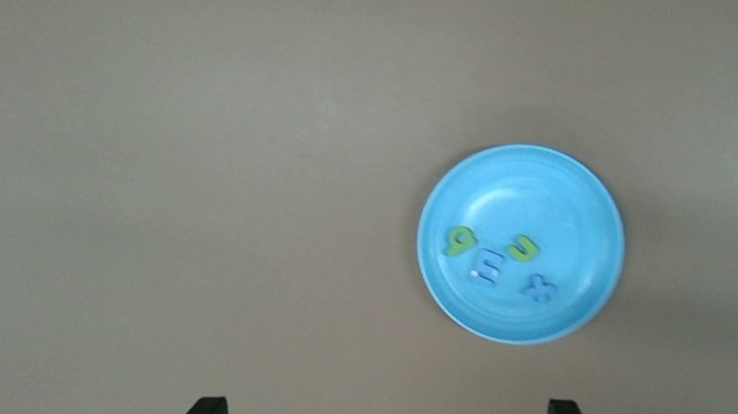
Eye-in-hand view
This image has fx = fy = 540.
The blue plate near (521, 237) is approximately 0.202 m in width.
